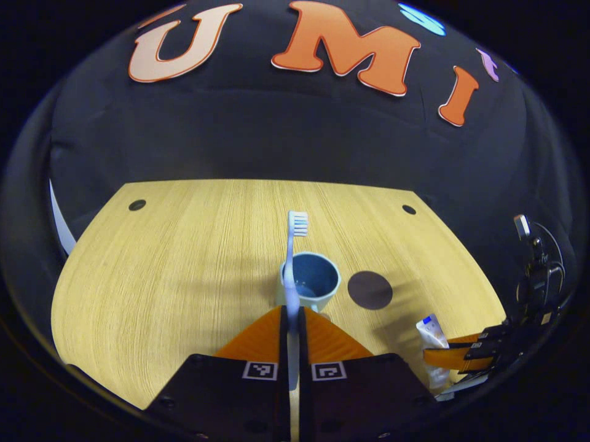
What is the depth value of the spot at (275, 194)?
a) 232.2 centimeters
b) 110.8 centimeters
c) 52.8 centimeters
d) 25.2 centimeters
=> c) 52.8 centimeters
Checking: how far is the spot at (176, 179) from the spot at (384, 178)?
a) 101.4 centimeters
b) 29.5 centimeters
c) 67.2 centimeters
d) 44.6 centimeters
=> c) 67.2 centimeters
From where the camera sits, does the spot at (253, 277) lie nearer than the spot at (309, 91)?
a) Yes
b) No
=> a) Yes
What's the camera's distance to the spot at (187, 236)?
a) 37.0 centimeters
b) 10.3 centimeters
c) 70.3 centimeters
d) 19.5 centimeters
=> a) 37.0 centimeters
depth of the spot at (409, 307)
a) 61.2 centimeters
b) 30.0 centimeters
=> b) 30.0 centimeters
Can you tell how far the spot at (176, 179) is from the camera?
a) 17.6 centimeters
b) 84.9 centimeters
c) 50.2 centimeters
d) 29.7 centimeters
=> c) 50.2 centimeters
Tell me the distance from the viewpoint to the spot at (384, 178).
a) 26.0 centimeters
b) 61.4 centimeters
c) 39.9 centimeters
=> b) 61.4 centimeters
